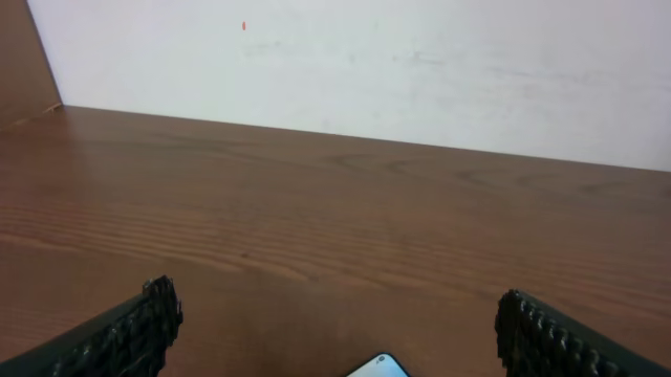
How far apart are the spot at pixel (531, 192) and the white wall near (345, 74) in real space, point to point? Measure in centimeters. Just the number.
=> 34.1
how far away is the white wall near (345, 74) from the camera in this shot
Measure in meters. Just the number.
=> 0.564
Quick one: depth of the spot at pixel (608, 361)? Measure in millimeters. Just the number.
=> 61
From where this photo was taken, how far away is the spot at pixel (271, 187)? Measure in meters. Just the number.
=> 0.447
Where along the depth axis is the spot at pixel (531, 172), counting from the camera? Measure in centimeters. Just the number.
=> 55.5
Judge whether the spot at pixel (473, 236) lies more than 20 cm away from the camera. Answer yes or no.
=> Yes
